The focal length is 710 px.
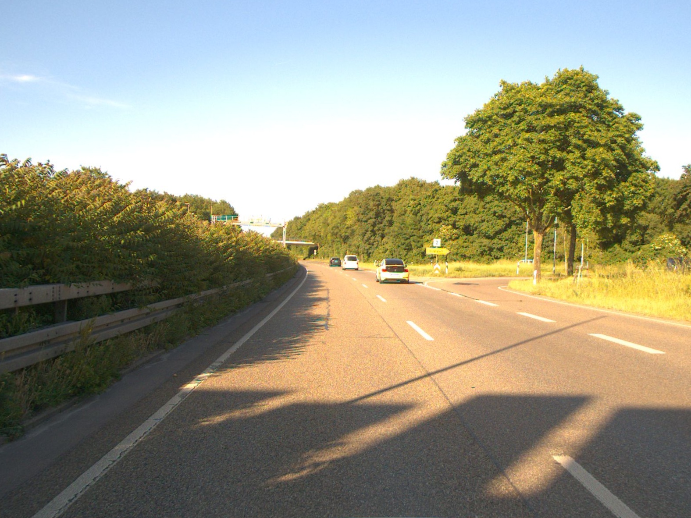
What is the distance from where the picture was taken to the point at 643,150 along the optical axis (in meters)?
50.9

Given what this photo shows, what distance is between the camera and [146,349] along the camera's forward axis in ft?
34.4

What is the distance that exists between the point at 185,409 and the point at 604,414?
4.33 m

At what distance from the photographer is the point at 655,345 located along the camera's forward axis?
13709mm

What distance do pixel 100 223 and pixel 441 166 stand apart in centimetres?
3673

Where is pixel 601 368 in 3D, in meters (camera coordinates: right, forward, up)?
(3.74, 10.24, -1.53)

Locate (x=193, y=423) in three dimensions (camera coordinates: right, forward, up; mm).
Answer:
(-1431, 6708, -1474)

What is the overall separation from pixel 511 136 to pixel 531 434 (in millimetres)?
37724

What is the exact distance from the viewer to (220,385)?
28.5 ft

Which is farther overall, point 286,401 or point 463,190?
point 463,190

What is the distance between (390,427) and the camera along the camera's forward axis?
658 cm

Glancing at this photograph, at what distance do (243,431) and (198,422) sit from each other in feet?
1.81

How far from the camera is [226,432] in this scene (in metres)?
6.42

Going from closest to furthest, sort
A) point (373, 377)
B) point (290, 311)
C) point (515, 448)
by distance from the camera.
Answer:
point (515, 448) → point (373, 377) → point (290, 311)

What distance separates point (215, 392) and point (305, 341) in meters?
5.07

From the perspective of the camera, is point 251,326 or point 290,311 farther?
point 290,311

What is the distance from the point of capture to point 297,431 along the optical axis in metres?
6.37

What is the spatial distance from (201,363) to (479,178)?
114 ft

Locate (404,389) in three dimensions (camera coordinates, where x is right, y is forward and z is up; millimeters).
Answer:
(708, 8493, -1495)

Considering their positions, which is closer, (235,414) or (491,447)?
(491,447)

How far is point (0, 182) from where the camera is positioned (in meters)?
8.00

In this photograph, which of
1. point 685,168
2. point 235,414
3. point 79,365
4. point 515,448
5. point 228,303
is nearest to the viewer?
point 515,448

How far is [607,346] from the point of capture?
12.9m
